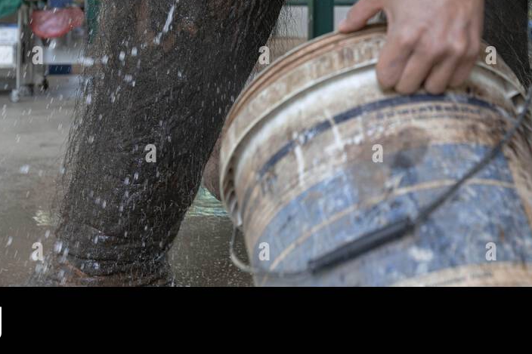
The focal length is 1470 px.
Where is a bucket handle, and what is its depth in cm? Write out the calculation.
Location: (394, 226)
Edges: (249, 273), (526, 118)
Apparent size = √((526 − 249)² + (273 − 118)²) = 317 px
True size ≈ 33.3 cm
Distance from the camera = focal length × true size / apparent size = 1470 × 33.3 / 317 = 154.4 cm
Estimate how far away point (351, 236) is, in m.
1.559
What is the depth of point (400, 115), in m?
1.628
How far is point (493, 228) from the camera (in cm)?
156.5
